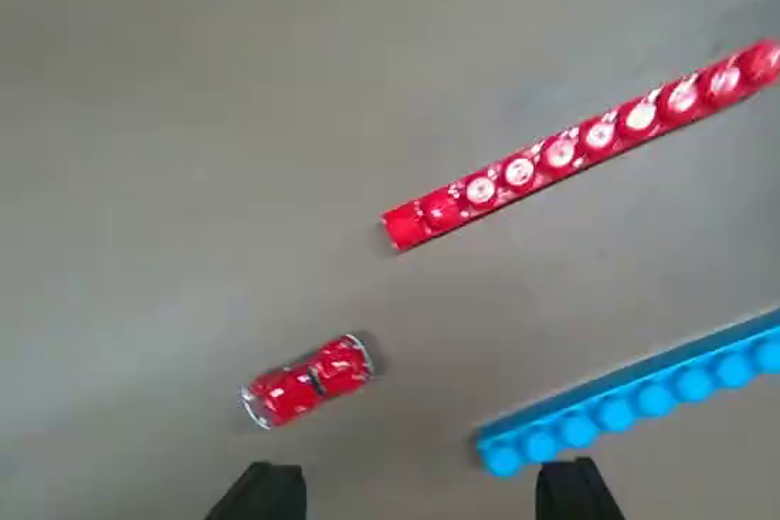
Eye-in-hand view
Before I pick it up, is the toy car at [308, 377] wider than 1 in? yep
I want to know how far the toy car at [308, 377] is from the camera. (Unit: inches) 17 in
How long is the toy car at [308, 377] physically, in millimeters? 116 mm
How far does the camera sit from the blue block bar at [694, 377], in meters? 0.42 m
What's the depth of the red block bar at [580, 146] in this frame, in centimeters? 40 cm
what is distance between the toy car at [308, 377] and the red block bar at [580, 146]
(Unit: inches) 11 in
